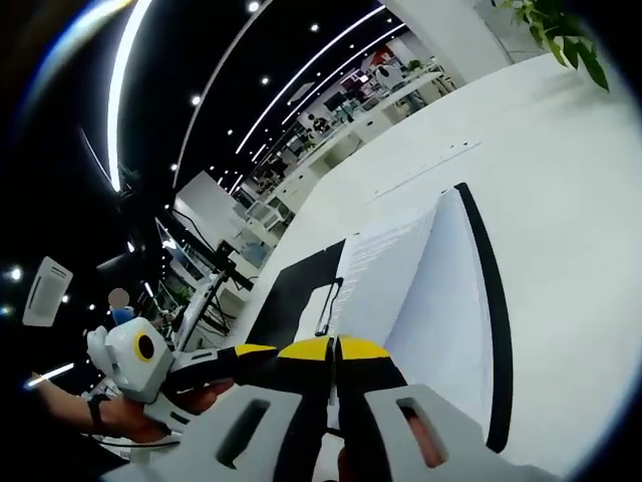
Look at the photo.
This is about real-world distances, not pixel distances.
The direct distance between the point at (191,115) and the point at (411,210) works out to 152.9 in.
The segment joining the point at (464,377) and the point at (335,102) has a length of 237.0 in.
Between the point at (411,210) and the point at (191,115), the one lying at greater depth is the point at (191,115).
